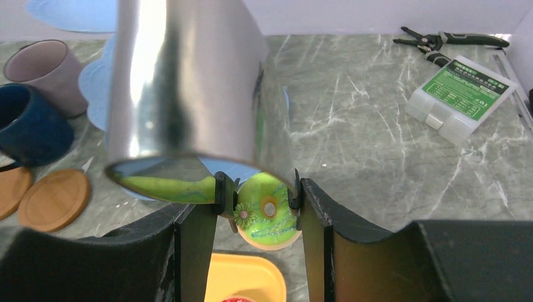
If this photo were flipped top-to-bottom, would the green doughnut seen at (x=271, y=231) be to the left or right of the dark-blue mug seen at (x=36, y=130)?
right

To nest the green doughnut onto the mauve mug seen at (x=54, y=78), which horizontal direction must the green doughnut move as the camera sees it: left or right?
left

Someone ordered these by distance from the lens, farthest first: the green doughnut, then the dark-blue mug seen at (x=36, y=130). Is that wrong or correct?
wrong

With only the camera's flash lighting them and equally reflective surfaces, which should I tell someone will look brighter, the green doughnut or the mauve mug seen at (x=54, y=78)?
the green doughnut

Should an alarm that triggers when the dark-blue mug seen at (x=36, y=130) is left of the gripper in the camera view stay silent?
no

Scanning sideways across the image, starting from which edge, left or right, would the mauve mug seen at (x=54, y=78) turn up sooner?
left

